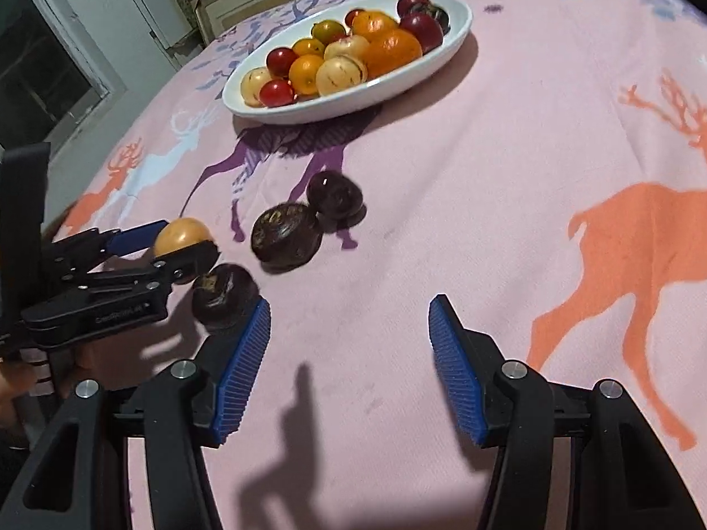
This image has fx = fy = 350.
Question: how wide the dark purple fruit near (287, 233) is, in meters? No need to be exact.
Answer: About 0.04 meters, judging by the image.

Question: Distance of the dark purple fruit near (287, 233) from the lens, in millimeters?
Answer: Its depth is about 186 millimeters.

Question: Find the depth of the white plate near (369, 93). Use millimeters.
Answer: 227 millimeters.

